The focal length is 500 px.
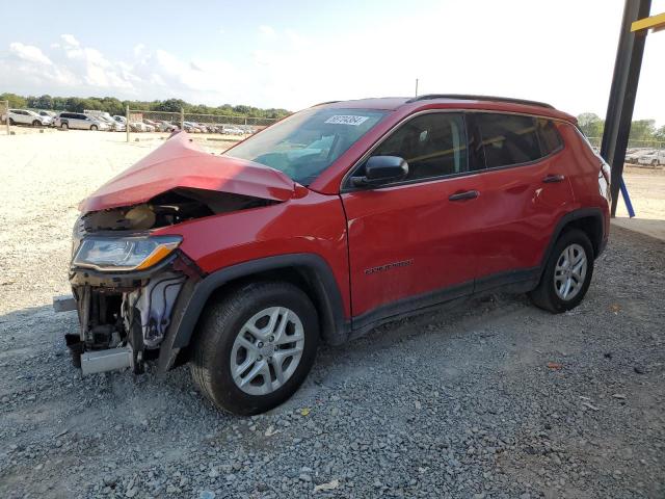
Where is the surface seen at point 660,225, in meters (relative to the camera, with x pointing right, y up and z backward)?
(6.14, 0.46, -9.28)

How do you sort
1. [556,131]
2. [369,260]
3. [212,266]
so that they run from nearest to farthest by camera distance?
1. [212,266]
2. [369,260]
3. [556,131]

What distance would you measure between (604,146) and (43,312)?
10.3 m

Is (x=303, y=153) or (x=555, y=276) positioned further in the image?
(x=555, y=276)

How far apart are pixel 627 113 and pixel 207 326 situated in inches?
390

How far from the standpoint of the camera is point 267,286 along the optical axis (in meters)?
2.79

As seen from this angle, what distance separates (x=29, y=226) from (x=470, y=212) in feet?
21.2

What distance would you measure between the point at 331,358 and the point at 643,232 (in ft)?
23.8

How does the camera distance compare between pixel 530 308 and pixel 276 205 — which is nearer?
pixel 276 205

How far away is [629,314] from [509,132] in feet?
7.19

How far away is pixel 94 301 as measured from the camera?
2.89 m

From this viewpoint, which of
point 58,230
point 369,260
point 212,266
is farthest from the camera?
point 58,230

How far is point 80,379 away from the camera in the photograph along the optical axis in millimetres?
3217

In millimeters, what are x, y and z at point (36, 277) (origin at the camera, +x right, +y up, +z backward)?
(-3084, -287, -5172)

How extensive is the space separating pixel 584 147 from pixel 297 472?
3.80m

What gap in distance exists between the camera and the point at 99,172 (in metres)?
13.5

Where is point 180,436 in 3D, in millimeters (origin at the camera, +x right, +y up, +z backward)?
(-837, -1025, -2725)

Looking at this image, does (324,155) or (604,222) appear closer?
(324,155)

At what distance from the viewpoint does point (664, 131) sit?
36625 millimetres

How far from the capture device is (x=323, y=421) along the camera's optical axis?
2877mm

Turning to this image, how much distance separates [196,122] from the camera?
34375mm

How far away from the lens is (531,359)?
372 cm

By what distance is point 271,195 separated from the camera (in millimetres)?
2787
